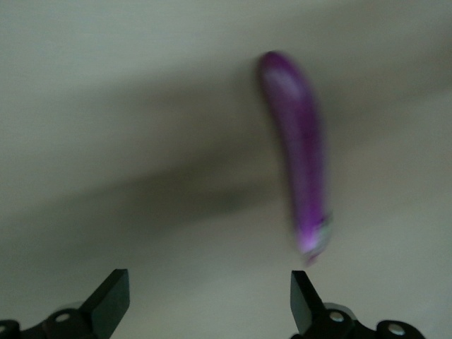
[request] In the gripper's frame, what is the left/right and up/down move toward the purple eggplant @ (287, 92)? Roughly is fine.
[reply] right by 6 cm, up by 12 cm
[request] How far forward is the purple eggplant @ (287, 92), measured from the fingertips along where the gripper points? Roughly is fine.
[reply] 8 cm
